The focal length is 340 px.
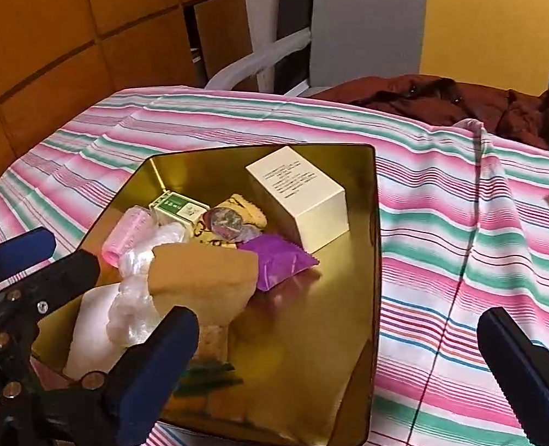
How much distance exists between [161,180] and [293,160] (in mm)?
190

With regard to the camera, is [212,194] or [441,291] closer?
[441,291]

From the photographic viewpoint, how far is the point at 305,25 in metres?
1.036

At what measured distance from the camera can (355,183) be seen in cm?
34.2

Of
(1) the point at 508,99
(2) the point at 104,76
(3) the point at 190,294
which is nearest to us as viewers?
(3) the point at 190,294

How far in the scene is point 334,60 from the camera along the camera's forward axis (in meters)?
0.977

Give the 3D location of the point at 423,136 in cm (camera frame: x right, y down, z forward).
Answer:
(19.7, -11.7, 41.0)

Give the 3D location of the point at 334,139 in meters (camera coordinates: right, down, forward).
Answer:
(0.078, -0.111, 0.432)

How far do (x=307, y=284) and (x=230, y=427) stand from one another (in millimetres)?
134

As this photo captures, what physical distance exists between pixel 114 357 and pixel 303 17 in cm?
116.5

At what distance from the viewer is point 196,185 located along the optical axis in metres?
0.406

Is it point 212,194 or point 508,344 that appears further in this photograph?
point 212,194

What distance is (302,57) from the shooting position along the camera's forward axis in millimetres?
1087

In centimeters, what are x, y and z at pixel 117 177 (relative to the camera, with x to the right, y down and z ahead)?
(-24.3, -6.5, 47.3)

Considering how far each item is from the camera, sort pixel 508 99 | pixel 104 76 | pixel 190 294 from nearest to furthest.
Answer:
pixel 190 294, pixel 508 99, pixel 104 76

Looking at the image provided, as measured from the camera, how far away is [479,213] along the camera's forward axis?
283 mm

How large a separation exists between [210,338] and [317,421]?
92 millimetres

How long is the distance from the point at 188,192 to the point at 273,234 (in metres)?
0.163

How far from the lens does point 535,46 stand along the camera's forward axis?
58.3cm

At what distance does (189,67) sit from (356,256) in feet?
3.927

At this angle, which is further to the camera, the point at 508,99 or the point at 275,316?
the point at 508,99

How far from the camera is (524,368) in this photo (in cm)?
6.5

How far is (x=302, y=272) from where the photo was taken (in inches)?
11.35
